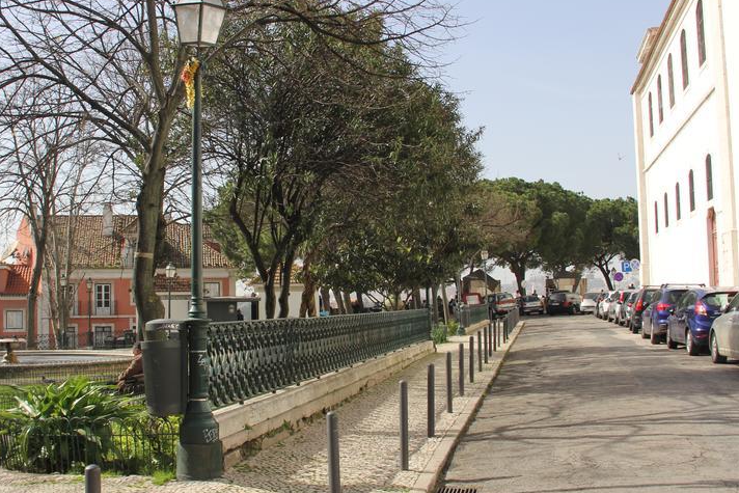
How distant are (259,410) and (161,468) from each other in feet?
4.87

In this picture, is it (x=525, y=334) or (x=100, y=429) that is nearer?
(x=100, y=429)

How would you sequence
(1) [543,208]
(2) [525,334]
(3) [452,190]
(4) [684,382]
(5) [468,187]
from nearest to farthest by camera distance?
(4) [684,382], (3) [452,190], (5) [468,187], (2) [525,334], (1) [543,208]

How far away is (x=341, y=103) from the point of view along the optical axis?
14.7m

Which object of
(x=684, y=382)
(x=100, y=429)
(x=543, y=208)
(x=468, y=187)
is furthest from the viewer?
(x=543, y=208)

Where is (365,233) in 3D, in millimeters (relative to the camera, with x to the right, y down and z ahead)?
(-114, -385, 25041)

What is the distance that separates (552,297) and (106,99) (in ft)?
164

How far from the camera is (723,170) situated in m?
32.9

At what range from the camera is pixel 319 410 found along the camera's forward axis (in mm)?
11556

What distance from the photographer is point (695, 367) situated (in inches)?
693

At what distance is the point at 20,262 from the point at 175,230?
11.5 meters

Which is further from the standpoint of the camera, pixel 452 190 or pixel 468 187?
pixel 468 187

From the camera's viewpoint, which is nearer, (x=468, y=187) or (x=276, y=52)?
(x=276, y=52)

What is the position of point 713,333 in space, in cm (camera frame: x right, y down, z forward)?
(696, 177, 1827)

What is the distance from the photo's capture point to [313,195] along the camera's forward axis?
17.3 metres

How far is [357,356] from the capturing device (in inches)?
601

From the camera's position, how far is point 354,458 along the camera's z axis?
876cm

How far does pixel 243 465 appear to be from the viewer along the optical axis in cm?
811

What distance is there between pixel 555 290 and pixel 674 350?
157 feet

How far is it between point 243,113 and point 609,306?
109 feet

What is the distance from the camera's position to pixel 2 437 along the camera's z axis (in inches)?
320

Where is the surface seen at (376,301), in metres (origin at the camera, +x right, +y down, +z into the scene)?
(0.25, 2.13, 33.98)

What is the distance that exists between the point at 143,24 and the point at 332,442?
10907mm
